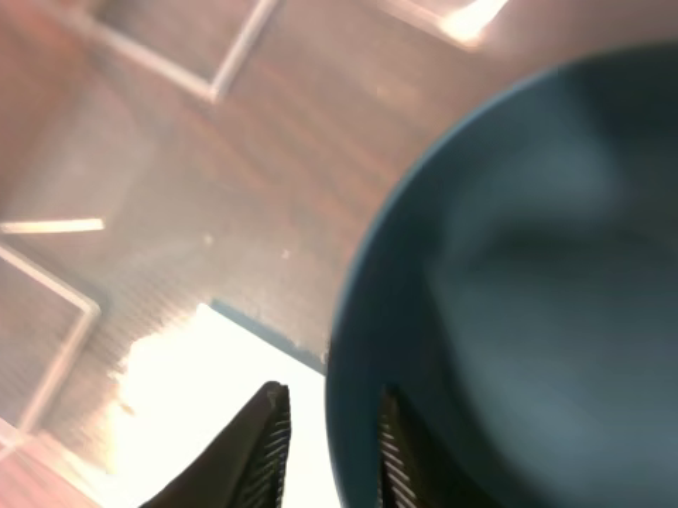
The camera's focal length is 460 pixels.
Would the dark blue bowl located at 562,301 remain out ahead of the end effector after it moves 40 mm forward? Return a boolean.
true
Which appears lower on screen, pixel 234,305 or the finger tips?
the finger tips
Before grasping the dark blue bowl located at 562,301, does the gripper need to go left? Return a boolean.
false
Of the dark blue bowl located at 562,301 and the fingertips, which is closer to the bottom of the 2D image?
the fingertips
